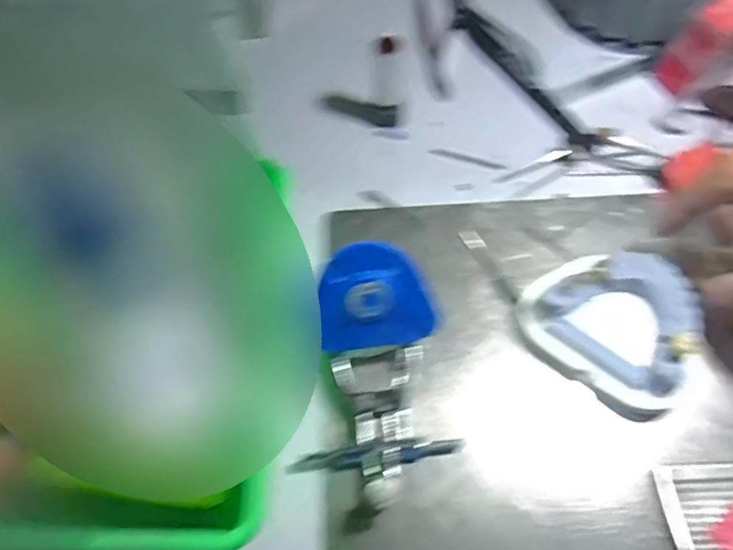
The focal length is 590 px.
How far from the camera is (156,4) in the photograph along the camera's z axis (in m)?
0.221

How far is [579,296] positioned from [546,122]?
128 mm

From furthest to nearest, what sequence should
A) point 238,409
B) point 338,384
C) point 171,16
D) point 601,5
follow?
point 601,5, point 338,384, point 238,409, point 171,16

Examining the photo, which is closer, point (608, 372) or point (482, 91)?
point (608, 372)

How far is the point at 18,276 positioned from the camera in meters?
0.231

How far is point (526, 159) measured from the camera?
1.156 feet

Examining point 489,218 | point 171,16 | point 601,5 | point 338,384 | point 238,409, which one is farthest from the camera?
point 601,5

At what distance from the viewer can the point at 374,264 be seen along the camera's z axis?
0.880 ft

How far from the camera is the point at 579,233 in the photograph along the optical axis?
326 mm

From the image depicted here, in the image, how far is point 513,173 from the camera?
34.9cm

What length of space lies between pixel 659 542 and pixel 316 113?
0.983 ft

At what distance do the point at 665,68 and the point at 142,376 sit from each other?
1.155 feet

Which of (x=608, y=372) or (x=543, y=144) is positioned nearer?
(x=608, y=372)

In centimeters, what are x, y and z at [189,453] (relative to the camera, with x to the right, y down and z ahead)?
(-7.3, 7.4, 24.3)

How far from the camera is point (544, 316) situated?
28.8 centimetres

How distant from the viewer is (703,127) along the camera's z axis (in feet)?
1.159

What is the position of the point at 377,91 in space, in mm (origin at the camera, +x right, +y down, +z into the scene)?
(7, -118, 378)

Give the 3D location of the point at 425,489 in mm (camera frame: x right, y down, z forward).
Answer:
(27, 99, 271)

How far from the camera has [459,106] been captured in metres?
0.369

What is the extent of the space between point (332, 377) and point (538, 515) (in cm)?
11.3

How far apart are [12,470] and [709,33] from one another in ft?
1.349

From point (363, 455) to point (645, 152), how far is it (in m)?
0.239
